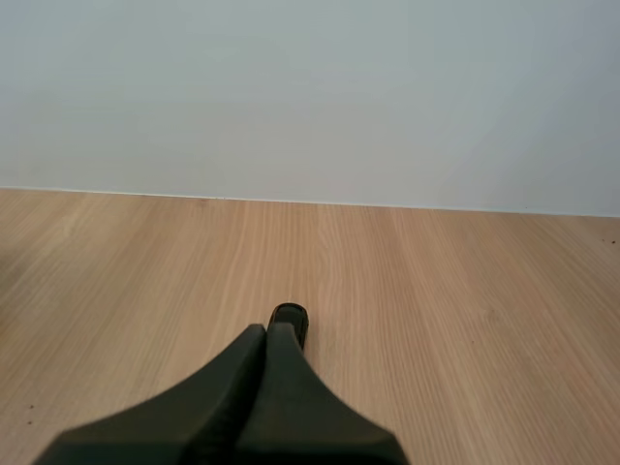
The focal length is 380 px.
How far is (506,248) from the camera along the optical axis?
38.3cm

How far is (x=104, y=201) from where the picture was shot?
0.413 metres

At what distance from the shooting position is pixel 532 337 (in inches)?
11.37

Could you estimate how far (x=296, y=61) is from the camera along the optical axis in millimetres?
345

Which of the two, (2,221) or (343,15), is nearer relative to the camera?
(343,15)

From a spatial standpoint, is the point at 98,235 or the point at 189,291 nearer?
the point at 189,291

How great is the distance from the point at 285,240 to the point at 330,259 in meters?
0.051

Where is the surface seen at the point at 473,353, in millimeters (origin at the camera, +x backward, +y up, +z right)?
(-273, -86, 118)

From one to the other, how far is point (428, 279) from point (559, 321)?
0.107m

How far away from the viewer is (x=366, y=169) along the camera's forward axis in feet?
1.342

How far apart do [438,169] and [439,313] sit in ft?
0.575

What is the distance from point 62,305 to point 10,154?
8.88 inches

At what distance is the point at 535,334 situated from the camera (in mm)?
291

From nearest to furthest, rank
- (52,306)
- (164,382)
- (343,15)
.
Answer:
(164,382), (52,306), (343,15)

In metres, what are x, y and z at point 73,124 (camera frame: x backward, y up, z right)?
(-0.382, 0.115, -0.246)

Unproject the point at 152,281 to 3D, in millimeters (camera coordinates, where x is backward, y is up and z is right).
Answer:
(-315, -38, -135)

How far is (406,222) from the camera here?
0.412 meters

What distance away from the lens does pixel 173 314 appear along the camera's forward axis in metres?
0.288

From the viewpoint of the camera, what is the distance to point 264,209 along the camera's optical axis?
0.416m

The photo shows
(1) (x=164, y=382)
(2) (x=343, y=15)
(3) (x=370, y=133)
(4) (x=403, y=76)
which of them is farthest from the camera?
(3) (x=370, y=133)

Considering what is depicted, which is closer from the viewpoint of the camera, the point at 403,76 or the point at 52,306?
the point at 52,306

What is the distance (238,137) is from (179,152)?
0.068 m

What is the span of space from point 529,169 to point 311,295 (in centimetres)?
28.5
